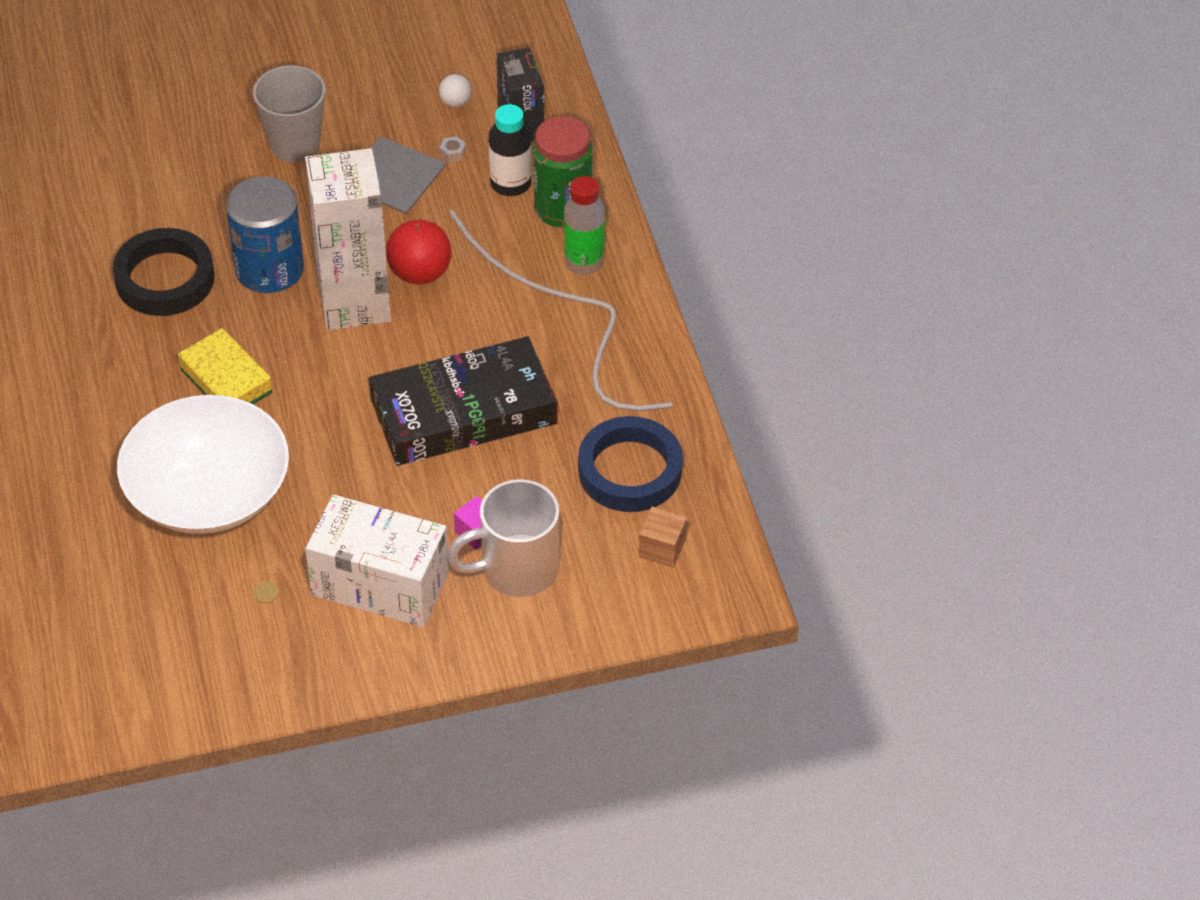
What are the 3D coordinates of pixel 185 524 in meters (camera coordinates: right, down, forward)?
(-0.411, 0.074, 2.765)

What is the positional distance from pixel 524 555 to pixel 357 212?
0.405m

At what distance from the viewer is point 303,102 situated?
3098 millimetres

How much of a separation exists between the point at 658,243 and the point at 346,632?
1.541 metres

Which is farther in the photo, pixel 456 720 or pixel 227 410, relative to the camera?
pixel 456 720

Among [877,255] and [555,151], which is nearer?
[555,151]

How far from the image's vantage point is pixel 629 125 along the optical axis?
14.027ft

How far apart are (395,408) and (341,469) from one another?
8.2 centimetres

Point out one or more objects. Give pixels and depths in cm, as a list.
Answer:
- bottle (584, 227): 293.3 cm

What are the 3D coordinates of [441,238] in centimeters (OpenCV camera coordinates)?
(-16.8, -22.4, 294.7)

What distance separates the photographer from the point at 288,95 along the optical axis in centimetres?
309.3

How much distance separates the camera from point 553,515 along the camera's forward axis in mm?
2706

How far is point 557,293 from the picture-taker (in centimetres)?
296.7

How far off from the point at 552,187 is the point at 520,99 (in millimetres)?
136

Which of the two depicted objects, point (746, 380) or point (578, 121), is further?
point (746, 380)

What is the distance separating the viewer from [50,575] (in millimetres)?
2736

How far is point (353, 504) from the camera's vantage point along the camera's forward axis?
2.695 meters

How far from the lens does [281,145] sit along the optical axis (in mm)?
3069
